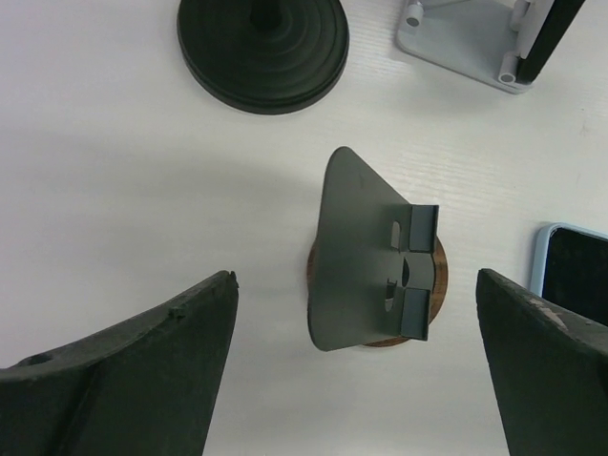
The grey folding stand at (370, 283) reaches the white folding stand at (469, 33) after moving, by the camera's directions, 7.8 centimetres right, 16.9 centimetres up and 14.5 centimetres forward.
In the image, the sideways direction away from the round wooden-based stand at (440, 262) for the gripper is left.
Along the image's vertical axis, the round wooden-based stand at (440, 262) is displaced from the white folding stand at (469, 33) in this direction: down.
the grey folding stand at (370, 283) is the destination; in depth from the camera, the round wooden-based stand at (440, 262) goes closer
